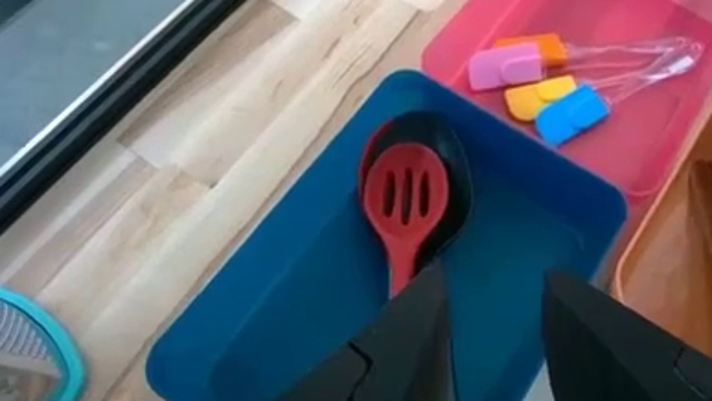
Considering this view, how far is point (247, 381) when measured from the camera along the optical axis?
0.400 m

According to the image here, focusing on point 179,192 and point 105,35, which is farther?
point 105,35

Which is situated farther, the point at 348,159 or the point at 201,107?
the point at 201,107

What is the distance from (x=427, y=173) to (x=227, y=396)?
19.5 centimetres

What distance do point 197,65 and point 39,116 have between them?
1.191 meters

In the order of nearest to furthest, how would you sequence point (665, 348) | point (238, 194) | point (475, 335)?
point (665, 348), point (475, 335), point (238, 194)

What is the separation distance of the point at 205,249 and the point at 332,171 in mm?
108

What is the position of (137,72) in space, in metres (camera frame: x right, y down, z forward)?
(-0.168, -0.100, 0.490)

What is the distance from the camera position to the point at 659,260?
40.4 cm

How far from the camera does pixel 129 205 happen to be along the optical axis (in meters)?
0.456

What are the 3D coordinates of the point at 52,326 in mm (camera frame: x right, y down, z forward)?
(-194, 81, 417)

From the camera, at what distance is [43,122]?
1.513 metres

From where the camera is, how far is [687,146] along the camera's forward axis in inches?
14.21

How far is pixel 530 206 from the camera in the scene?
428 mm

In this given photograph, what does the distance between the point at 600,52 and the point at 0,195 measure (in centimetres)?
47.1

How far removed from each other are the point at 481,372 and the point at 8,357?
27.6 cm

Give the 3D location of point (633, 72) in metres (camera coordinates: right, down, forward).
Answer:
(0.234, -0.108, 0.472)

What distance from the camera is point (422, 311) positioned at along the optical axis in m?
0.085

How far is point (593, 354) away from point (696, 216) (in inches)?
15.94

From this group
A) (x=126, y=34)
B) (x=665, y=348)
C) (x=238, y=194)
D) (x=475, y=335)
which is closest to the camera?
(x=665, y=348)

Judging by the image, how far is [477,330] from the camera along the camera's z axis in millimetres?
399

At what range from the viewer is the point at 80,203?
0.460 metres
